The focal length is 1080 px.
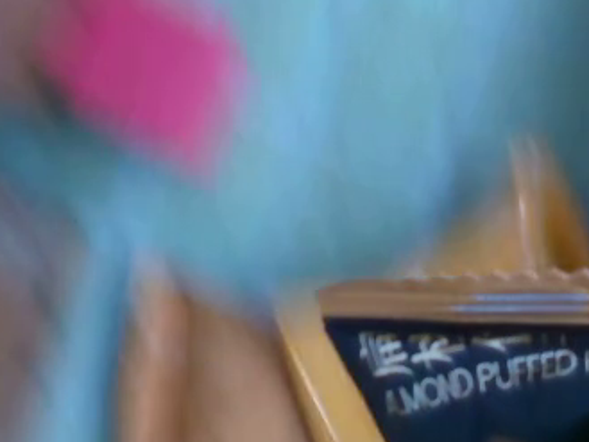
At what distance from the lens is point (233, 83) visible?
0.38 meters

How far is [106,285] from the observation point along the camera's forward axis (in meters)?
0.38

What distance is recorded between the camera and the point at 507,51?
36.5 centimetres

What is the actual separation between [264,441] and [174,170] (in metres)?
0.10

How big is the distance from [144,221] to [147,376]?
57 mm

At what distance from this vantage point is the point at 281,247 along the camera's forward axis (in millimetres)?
377

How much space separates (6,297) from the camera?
341mm

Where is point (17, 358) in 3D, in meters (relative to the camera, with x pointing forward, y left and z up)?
(0.353, 0.092, -0.046)

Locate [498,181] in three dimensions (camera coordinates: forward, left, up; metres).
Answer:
(0.362, -0.067, 0.013)

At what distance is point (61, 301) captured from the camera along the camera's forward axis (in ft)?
1.24

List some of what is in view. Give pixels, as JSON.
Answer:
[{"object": "almond pastry snack bag", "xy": [555, 391]}]

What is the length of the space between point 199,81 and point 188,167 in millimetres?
46

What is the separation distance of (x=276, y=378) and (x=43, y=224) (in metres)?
0.10

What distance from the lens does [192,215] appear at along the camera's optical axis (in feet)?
1.26

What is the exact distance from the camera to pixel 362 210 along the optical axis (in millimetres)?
372
